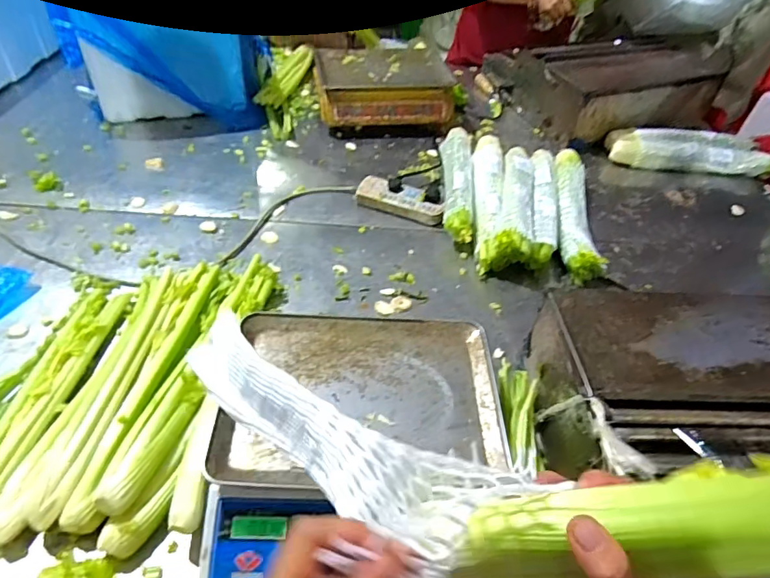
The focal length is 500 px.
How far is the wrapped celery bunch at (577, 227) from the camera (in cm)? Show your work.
Opposite edges: (558, 152), (589, 281)
Actual size: about 27.6 cm
Size in the image = sqrt((589 - 558)^2 + (281 - 152)^2) = 133 px
Distance = focal length * actual size / size in the image = 500 * 27.6 / 133 = 103.8 cm
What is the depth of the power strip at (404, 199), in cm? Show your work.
Opposite edges: (357, 186), (443, 213)
Actual size: about 18.7 cm
Size in the image = sqrt((443 - 357)^2 + (213 - 186)^2) = 90 px
Distance = focal length * actual size / size in the image = 500 * 18.7 / 90 = 103.9 cm
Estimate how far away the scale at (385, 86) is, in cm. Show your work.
Opposite edges: (314, 82), (456, 82)
Actual size: about 37.7 cm
Size in the image = 456 - 314 = 142 px
Distance = focal length * actual size / size in the image = 500 * 37.7 / 142 = 132.7 cm
